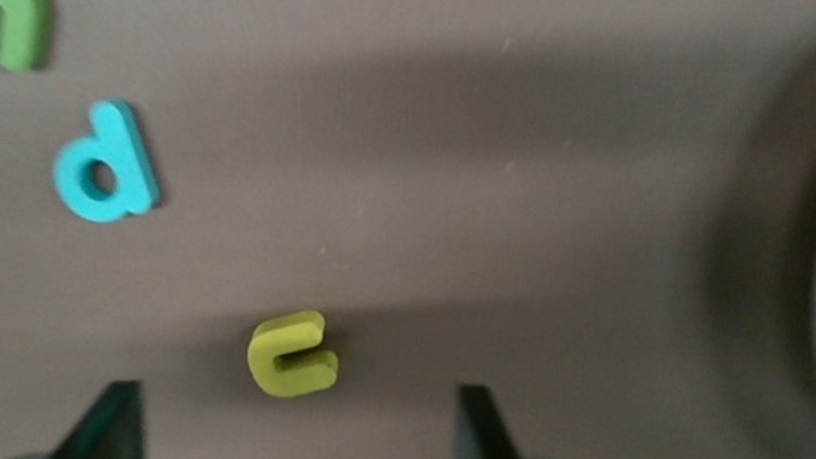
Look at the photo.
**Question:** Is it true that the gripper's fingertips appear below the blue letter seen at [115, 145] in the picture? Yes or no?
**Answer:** Yes.

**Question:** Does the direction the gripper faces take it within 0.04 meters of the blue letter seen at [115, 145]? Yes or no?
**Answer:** No.

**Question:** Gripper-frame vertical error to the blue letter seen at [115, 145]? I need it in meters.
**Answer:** Up: 0.064 meters.

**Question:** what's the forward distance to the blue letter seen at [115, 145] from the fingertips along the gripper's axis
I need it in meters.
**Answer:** About 0.024 meters.

